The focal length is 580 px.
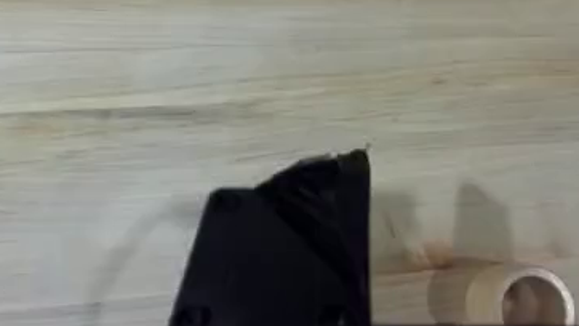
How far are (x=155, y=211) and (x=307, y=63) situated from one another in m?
0.16

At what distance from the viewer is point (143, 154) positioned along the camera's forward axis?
1.468 feet

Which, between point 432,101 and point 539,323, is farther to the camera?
point 432,101

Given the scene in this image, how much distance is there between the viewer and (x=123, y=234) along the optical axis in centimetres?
43.8

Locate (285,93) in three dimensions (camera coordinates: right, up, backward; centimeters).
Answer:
(-0.2, 5.4, -45.5)

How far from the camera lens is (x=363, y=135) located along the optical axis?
45.0 cm

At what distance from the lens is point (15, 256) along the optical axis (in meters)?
0.44

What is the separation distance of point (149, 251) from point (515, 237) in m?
0.27

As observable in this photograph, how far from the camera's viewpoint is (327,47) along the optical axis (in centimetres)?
46.1

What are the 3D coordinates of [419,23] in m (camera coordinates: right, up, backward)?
(0.107, 0.115, -0.464)

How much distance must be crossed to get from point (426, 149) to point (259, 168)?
0.13 m

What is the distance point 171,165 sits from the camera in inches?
17.56

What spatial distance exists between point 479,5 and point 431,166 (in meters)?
0.15

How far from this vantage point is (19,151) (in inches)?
17.62

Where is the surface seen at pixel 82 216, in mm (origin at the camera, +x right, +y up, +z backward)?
(-144, -37, -440)

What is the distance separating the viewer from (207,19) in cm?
46.4

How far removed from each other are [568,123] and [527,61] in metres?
0.06

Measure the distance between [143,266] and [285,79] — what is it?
0.17 metres

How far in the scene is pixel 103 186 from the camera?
44.4 cm

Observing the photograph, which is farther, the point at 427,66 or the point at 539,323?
the point at 427,66

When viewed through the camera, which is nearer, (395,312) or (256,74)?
(395,312)
